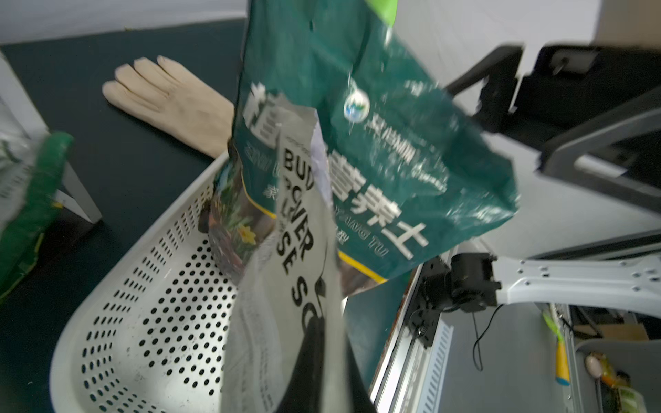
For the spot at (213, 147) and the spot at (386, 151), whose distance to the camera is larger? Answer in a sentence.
The spot at (213, 147) is more distant.
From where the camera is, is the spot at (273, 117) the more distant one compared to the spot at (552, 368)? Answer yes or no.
no
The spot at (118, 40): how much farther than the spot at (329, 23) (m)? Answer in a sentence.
My estimate is 0.266 m.
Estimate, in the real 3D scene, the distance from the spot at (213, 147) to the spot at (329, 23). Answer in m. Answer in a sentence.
That's roughly 0.310 m.
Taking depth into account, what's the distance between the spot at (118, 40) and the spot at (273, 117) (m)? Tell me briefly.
Looks like 0.458 m.
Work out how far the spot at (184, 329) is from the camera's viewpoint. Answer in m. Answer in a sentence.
Its depth is about 0.285 m.
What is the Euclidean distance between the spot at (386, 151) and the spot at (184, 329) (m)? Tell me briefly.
About 0.310 m, straight-line.
